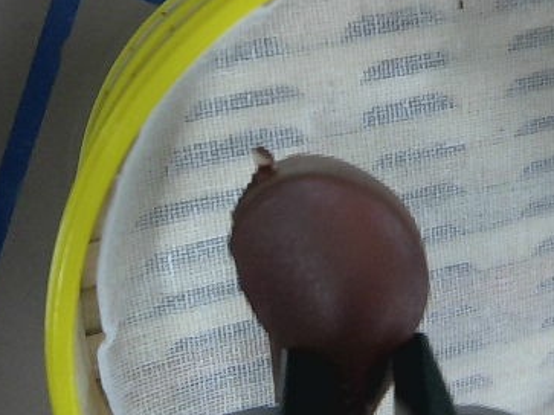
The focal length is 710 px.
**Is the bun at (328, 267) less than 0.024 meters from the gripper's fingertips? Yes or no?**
no

